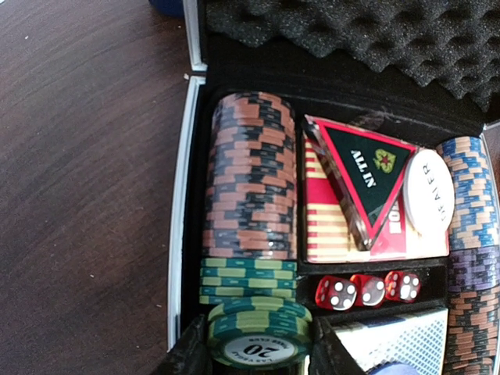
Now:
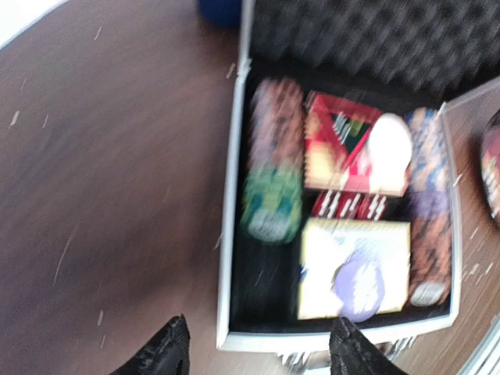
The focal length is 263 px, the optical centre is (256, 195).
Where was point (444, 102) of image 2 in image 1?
[484, 126]
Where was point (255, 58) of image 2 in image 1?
[212, 61]
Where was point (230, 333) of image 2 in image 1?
out of view
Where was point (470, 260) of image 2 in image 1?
out of view
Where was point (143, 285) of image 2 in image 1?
out of view
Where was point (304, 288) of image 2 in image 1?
out of view
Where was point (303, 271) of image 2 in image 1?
out of view
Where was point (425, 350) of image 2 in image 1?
out of view
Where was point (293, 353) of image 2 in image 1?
out of view
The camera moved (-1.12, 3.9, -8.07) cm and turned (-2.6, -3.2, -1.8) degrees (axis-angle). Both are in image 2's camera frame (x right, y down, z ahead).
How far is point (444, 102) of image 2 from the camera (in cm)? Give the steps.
In image 1: (484, 126)
Lens distortion: too large to triangulate
Depth by eye ≈ 20.6 cm
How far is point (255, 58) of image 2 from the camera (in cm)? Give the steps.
In image 1: (212, 61)
Lens distortion: too large to triangulate
Depth by eye ≈ 18.9 cm
